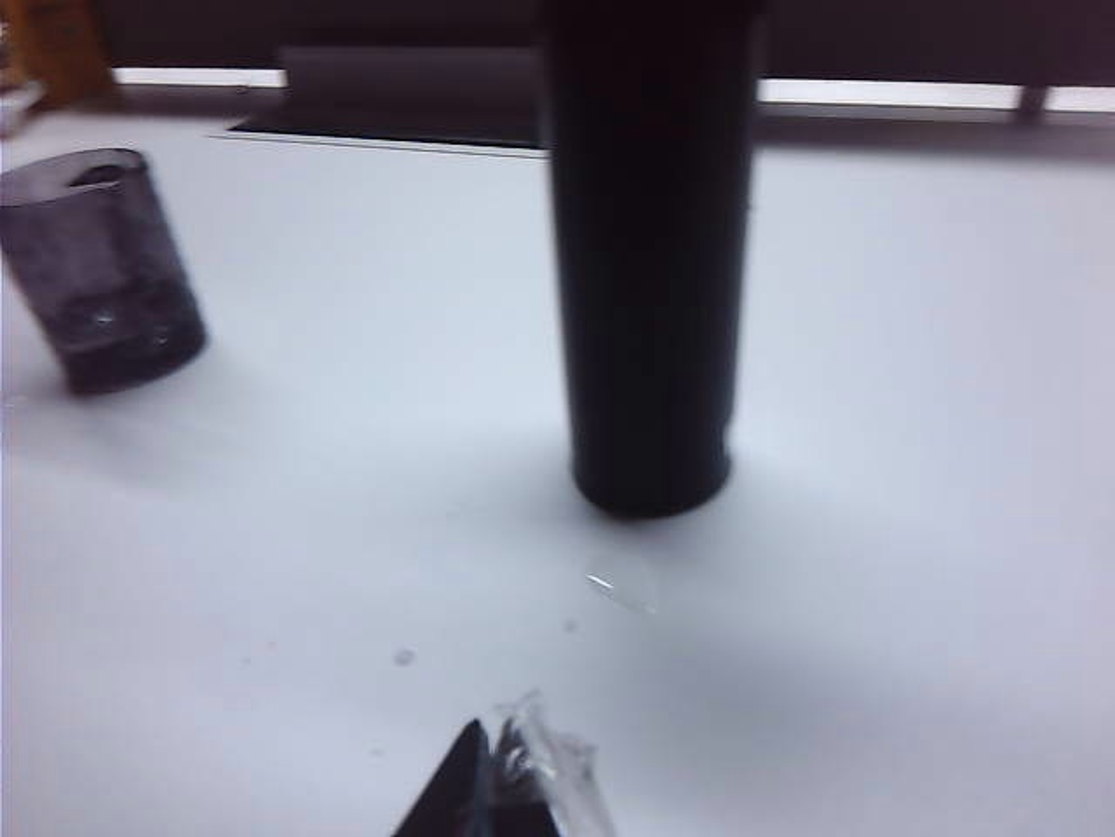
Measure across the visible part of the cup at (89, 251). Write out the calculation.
True span ~ 12.2 cm
Opposite edges: (55, 156), (138, 384)
Span in the image = sqrt((138 - 55)**2 + (384 - 156)**2) = 243 px
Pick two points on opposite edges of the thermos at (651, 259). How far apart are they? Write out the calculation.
True span ~ 5.8 cm
Opposite edges: (558, 259), (744, 259)
Span in the image = 744 - 558 = 186 px
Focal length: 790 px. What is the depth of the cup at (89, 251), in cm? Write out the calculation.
Distance from the camera = focal length * true span / span in the image = 790 * 12.2 / 243 = 39.7 cm
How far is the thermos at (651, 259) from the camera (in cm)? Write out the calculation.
Distance from the camera = focal length * true span / span in the image = 790 * 5.8 / 186 = 24.6 cm
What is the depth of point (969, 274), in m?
0.42
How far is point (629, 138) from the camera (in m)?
0.21
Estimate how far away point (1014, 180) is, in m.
0.51
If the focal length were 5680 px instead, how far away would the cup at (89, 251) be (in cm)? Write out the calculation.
Distance from the camera = focal length * true span / span in the image = 5680 * 12.2 / 243 = 285.2 cm
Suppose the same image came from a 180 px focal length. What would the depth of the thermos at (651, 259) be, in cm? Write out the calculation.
Distance from the camera = focal length * true span / span in the image = 180 * 5.8 / 186 = 5.6 cm
